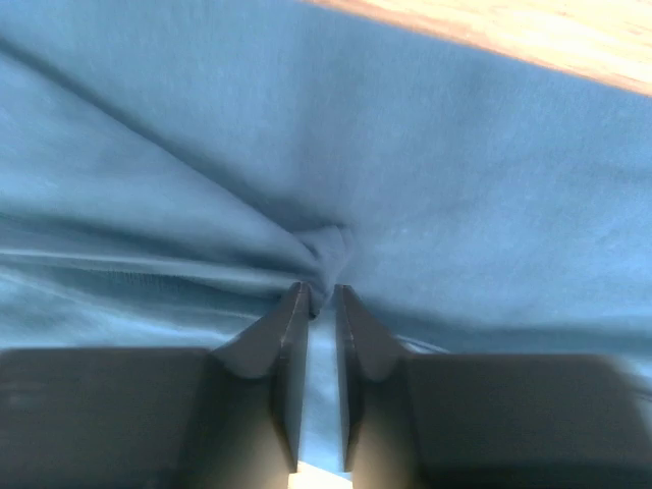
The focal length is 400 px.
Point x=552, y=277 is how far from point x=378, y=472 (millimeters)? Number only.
174
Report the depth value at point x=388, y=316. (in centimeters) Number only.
18.5
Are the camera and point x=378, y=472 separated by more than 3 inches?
no
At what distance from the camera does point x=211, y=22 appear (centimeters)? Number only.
15.3
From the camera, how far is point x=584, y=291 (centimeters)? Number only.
18.0
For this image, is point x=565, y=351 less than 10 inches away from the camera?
yes
